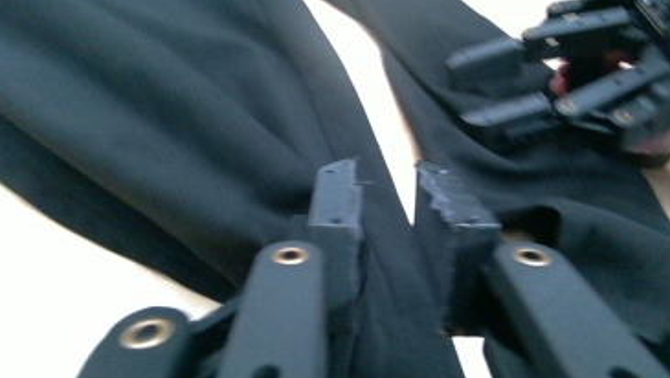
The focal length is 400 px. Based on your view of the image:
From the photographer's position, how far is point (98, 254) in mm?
122

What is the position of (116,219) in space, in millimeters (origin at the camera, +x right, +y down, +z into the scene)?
(-73, 10, 134)

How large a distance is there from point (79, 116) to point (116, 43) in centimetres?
4.1

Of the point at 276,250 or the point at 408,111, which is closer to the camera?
the point at 276,250

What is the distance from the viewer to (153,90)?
0.553 feet

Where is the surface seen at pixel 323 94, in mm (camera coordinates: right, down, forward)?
(-5, -49, 206)

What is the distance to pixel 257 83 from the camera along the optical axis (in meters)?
0.194

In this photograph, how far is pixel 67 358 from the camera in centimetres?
11.9

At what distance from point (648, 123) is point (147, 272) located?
0.213m

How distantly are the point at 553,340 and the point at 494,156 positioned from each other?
17.4cm

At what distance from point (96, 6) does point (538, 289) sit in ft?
0.696

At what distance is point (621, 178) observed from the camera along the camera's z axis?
23.6 centimetres

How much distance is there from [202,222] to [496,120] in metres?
0.153

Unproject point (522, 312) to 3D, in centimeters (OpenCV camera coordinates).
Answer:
(2.8, 1.9, 6.0)

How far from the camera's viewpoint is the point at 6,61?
157 mm

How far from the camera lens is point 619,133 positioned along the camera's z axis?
17.8cm

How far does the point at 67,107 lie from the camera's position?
5.99 inches

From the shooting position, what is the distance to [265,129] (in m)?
0.180

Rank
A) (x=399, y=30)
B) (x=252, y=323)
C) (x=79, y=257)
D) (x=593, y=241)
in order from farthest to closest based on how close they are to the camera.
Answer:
1. (x=399, y=30)
2. (x=593, y=241)
3. (x=79, y=257)
4. (x=252, y=323)

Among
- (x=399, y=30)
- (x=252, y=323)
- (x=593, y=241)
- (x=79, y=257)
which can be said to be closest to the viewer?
(x=252, y=323)

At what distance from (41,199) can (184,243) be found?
4.6 cm

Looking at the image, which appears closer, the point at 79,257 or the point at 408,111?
the point at 79,257

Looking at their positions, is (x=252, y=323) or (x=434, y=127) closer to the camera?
(x=252, y=323)
